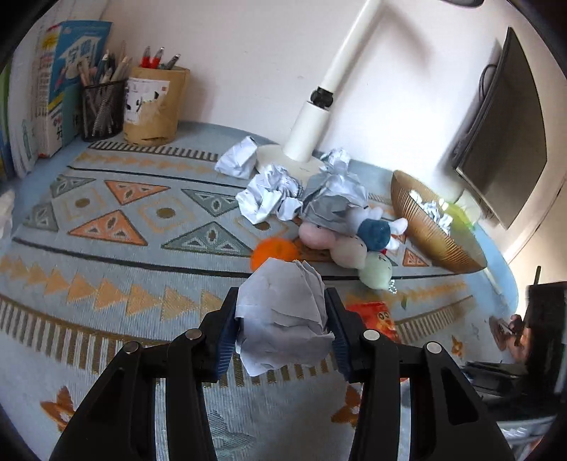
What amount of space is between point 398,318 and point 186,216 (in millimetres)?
243

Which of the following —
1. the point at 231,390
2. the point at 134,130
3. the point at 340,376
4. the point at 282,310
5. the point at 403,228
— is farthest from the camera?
the point at 134,130

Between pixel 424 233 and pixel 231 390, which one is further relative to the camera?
pixel 424 233

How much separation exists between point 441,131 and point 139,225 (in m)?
0.663

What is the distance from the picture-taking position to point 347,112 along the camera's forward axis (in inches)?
14.64

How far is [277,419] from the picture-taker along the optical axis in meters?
0.101

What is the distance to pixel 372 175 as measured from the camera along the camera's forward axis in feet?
1.534

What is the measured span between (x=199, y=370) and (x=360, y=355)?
0.056 meters

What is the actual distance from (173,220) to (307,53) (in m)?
0.346

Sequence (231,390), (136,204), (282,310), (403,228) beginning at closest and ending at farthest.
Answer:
(282,310), (231,390), (136,204), (403,228)

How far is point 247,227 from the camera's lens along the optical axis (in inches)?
8.53

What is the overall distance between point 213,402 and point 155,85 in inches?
13.30

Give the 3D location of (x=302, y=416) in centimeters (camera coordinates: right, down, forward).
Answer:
(1.4, 11.7, 10.6)

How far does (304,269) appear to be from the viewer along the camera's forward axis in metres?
0.105

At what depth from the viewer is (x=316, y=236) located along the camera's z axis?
0.669 ft

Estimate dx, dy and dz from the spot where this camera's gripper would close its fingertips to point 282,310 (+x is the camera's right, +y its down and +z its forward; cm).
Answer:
(0.1, -0.5, -4.6)

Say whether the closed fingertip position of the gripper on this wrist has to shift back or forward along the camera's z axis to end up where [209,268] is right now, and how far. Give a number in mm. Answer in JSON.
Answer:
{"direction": "forward", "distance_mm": 36}

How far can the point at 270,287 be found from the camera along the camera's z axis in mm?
93

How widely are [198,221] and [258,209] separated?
60mm

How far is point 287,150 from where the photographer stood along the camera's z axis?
34.4 cm

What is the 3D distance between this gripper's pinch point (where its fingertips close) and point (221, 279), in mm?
57

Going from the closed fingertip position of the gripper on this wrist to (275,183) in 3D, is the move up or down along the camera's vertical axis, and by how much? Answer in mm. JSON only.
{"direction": "up", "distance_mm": 87}

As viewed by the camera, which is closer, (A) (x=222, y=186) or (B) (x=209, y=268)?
(B) (x=209, y=268)

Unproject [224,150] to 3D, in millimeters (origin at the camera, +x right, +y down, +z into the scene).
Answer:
(-92, -139, 323)

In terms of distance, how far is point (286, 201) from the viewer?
202 millimetres

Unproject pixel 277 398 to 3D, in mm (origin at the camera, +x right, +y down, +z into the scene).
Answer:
(-3, 103, 112)

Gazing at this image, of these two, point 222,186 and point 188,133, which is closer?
point 222,186
